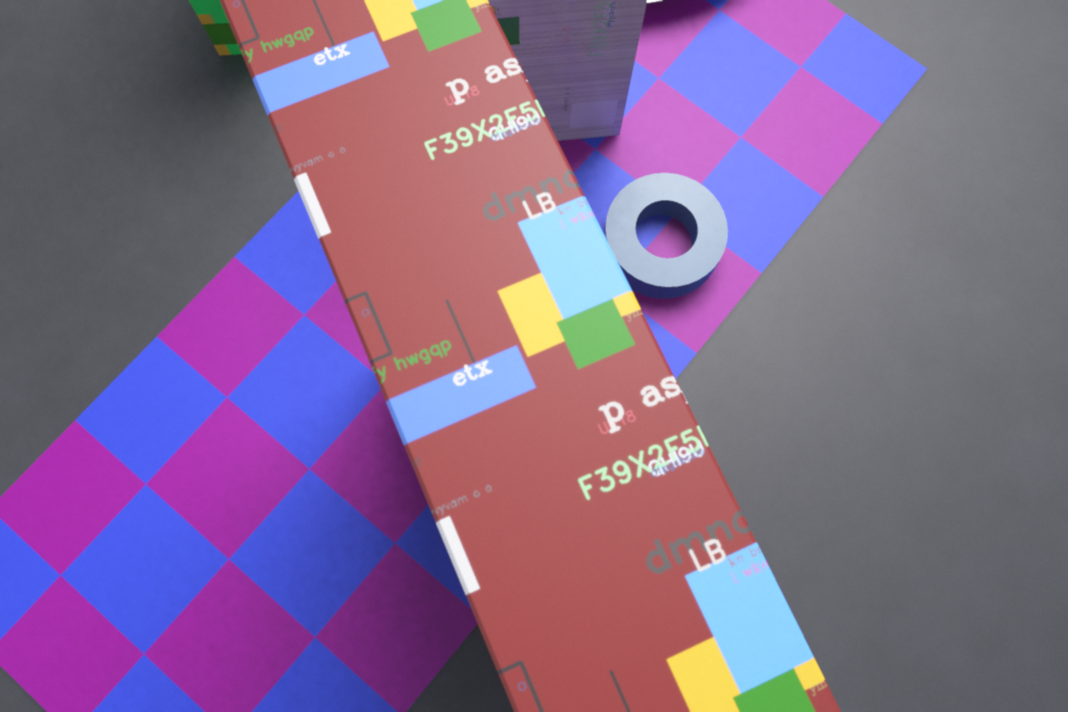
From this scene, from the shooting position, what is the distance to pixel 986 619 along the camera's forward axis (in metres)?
0.447

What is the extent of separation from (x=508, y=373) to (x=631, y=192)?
0.320 meters

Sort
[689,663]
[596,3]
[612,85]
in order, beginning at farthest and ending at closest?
[612,85] > [596,3] > [689,663]

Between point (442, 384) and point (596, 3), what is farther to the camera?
point (596, 3)

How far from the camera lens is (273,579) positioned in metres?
0.448

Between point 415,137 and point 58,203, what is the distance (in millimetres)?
385

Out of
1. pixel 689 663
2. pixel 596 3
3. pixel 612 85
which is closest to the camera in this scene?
pixel 689 663

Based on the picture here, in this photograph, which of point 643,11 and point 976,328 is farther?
point 976,328

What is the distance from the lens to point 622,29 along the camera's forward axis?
16.29 inches

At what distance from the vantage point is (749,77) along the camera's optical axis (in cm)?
52.0

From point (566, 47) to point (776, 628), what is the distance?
0.320 m

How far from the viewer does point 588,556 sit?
0.169 m

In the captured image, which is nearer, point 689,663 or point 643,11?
point 689,663

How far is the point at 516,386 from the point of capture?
6.96 inches

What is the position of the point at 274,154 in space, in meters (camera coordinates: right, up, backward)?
(-0.141, 0.109, -0.506)

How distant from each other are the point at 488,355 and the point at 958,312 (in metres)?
0.386

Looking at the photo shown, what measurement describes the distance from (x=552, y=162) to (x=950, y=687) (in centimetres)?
37.1

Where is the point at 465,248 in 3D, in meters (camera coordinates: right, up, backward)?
(-0.013, 0.021, -0.184)

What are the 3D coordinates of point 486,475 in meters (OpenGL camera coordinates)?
(-0.009, -0.022, -0.172)

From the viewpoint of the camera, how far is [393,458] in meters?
0.463

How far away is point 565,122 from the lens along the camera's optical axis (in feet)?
1.603

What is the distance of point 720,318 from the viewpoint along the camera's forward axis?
1.586ft

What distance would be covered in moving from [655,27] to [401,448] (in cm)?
27.5
